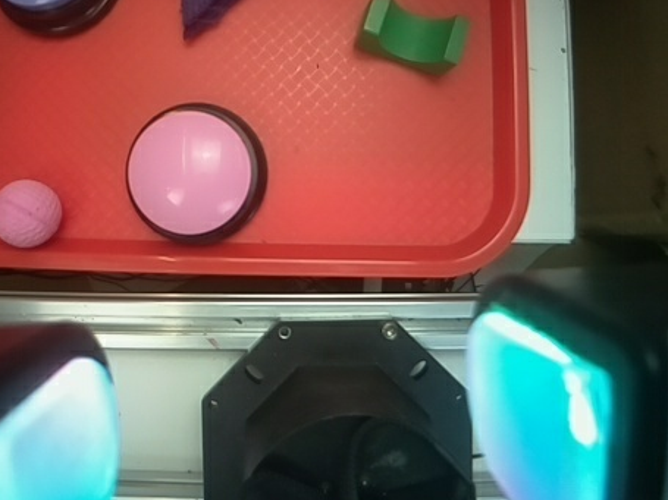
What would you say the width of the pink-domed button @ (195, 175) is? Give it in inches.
3.1 inches
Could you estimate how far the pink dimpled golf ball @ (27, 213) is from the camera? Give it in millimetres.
273 millimetres from the camera.
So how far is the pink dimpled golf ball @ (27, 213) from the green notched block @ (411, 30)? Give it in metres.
Looks like 0.253 metres.
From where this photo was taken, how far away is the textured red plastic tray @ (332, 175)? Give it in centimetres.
It's roughly 30.3 centimetres from the lens.
